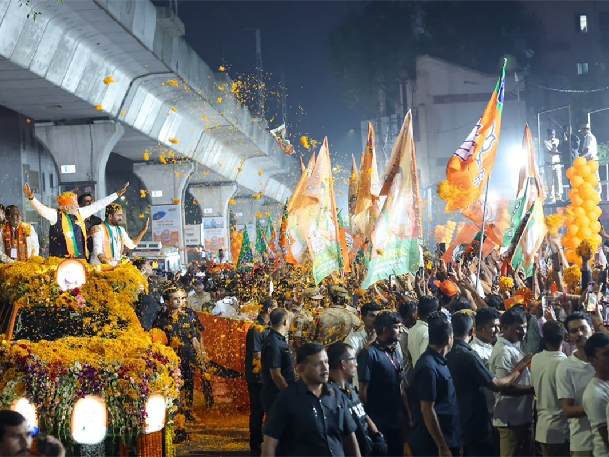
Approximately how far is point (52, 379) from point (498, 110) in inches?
282

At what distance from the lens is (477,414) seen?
6.99 meters

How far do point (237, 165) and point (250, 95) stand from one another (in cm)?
458

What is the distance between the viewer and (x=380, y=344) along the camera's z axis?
7.50 meters

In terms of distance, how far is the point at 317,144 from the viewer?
75.8 m

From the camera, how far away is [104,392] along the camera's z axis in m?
8.01

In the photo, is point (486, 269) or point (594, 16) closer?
point (486, 269)

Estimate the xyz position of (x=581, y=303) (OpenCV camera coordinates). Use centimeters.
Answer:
(248, 68, 811)

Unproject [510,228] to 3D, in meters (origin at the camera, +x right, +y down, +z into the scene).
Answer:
(3.33, 0.00, 14.59)

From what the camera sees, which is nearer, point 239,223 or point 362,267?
point 362,267

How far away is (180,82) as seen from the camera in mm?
27822

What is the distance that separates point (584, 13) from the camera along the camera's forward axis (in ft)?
159

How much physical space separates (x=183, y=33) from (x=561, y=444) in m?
20.2

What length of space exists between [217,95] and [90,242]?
69.3 feet

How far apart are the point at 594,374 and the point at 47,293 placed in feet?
19.5

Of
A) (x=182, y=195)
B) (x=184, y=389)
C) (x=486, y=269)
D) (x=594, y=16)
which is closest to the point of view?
(x=184, y=389)

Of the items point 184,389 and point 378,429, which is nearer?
point 378,429

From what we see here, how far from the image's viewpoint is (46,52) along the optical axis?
19.9 m

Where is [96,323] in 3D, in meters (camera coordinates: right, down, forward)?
(-2.19, 1.00, 9.56)

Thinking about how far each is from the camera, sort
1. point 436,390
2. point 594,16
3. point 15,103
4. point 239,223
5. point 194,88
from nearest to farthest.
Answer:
point 436,390 < point 15,103 < point 194,88 < point 594,16 < point 239,223

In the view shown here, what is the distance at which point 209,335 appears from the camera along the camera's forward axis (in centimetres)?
1397

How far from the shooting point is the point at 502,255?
17115 mm

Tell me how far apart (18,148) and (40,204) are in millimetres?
18921
